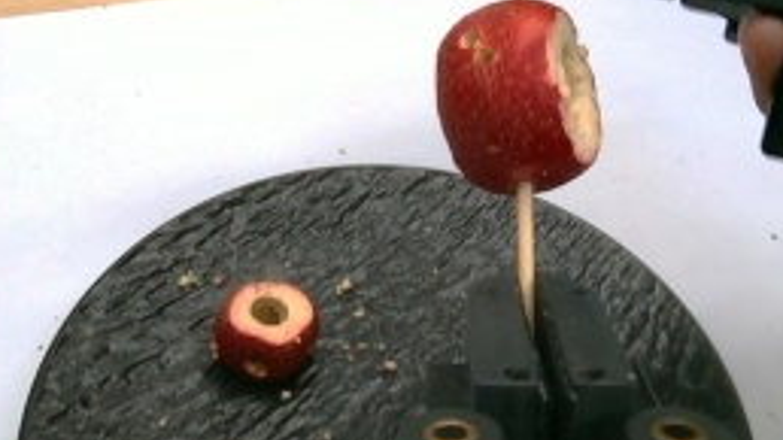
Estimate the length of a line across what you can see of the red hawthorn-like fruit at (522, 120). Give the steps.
Physical size ≈ 2.6 cm
Opposite edges: (493, 3), (539, 189)
Size in pixels = √((539 − 493)² + (189 − 3)²) = 192 px
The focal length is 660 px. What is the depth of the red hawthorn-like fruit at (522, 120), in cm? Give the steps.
Depth = focal length × physical size / size in pixels = 660 × 2.6 / 192 = 8.9 cm
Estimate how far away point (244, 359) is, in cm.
19.2
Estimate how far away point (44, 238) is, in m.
0.237
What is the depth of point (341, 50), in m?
0.361
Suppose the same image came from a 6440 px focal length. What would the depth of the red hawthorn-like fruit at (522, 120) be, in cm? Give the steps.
Depth = focal length × physical size / size in pixels = 6440 × 2.6 / 192 = 87.2 cm
